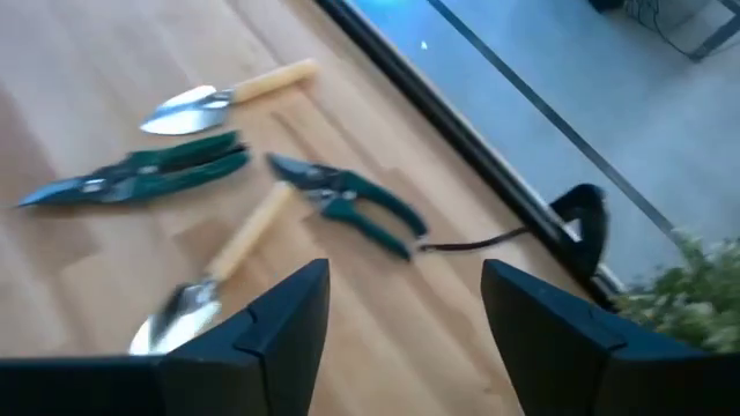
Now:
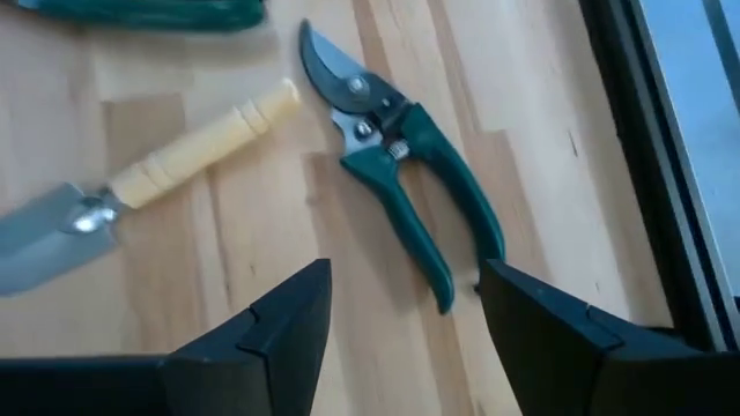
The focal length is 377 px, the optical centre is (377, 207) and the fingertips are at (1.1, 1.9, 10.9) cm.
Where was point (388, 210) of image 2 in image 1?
[357, 227]
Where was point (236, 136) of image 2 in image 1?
[263, 224]
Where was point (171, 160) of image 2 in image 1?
[234, 246]
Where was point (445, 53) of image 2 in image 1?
[349, 142]
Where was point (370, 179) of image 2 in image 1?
[341, 216]
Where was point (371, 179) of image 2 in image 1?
[342, 215]
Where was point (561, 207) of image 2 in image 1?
[442, 192]
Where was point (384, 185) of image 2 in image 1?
[350, 215]
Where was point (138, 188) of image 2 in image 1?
[224, 266]
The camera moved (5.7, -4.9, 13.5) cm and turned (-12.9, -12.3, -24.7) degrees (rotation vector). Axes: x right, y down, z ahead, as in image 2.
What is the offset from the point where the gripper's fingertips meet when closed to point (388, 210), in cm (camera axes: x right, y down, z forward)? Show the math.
In image 1: (357, 227)
Lens distortion: small
With the camera's turn undone = (357, 227) rotated by (12.9, 12.3, 24.7) degrees = (448, 151)
Disparity in x = 448 − 388 = 60 px
Pixels from centre = 448 − 377 = 71 px
Depth = (focal length × move right − pixels from centre × move ahead) / disparity = (377 × 5.7 − 71 × 13.5) / 60 = (2148.9 − 958.5) / 60 = 1190.4 / 60 = 19.8 cm
Right of the camera = (x − centre x) × depth / focal length = (388 − 377) × 19.8 / 377 = 0.6 cm
Down from the camera = (y − centre y) × depth / focal length = (210 − 207) × 19.8 / 377 = 0.2 cm
Offset = (right, down, depth) − fingertips = (0.6, 0.2, 19.8) − (1.1, 1.9, 10.9) = (-0.5, -1.7, 8.9) cm
Between the fingers? no
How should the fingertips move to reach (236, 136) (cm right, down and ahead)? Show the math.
In image 1: (263, 224)
Lens distortion: small
With the camera's turn undone = (263, 224) rotated by (12.9, 12.3, 24.7) degrees = (365, 110)
Disparity in x = 365 − 236 = 129 px
Pixels from centre = 365 − 377 = -12 px
Depth = (focal length × move right − pixels from centre × move ahead) / disparity = (377 × 5.7 − (-12) × 13.5) / 129 = (2148.9 − (-162)) / 129 = 2310.9 / 129 = 17.9 cm
Right of the camera = (x − centre x) × depth / focal length = (236 − 377) × 17.9 / 377 = -6.7 cm
Down from the camera = (y − centre y) × depth / focal length = (136 − 207) × 17.9 / 377 = -3.4 cm
Offset = (right, down, depth) − fingertips = (-6.7, -3.4, 17.9) − (1.1, 1.9, 10.9) = (-7.8, -5.3, 7.0) cm
Between the fingers? no
